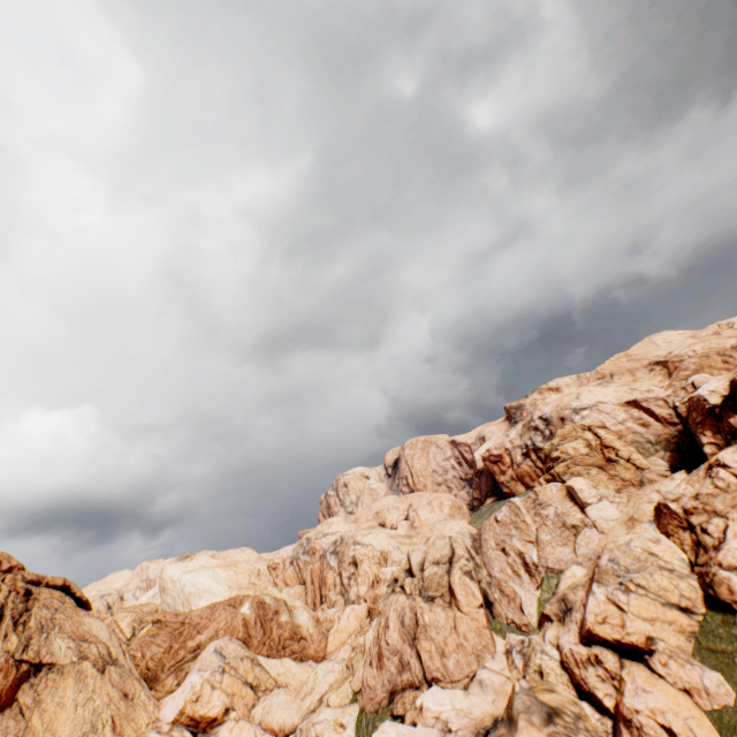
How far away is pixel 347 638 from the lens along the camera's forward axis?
180ft

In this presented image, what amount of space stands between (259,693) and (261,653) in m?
6.33

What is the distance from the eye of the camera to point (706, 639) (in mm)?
17656

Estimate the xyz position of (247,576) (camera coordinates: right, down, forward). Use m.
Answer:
(-19.42, 33.23, 58.91)

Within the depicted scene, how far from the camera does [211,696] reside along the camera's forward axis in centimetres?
3616

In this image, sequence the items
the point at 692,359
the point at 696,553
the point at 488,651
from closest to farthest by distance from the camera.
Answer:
the point at 696,553
the point at 488,651
the point at 692,359

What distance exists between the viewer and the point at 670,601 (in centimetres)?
1917

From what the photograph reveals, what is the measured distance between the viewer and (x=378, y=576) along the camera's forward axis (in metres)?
58.3

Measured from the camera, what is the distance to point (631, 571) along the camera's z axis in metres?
20.9

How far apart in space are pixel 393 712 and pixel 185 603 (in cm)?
4303

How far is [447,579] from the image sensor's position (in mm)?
29297

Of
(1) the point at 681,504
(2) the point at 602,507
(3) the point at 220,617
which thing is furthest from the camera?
(3) the point at 220,617

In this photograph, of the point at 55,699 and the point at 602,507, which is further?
the point at 55,699

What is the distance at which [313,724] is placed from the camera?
28141 millimetres

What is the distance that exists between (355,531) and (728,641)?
69710 millimetres

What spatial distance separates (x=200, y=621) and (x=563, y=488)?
45.3m

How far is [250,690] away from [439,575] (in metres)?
26.5

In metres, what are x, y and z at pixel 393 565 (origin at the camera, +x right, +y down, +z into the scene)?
(4.56, 36.38, 67.88)

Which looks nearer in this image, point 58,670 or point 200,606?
point 58,670

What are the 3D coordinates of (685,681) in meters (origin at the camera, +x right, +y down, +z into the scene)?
(14.46, 14.25, 16.80)

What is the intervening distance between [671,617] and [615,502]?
9.87 m

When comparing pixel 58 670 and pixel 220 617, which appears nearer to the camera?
pixel 58 670

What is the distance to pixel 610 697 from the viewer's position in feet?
60.5
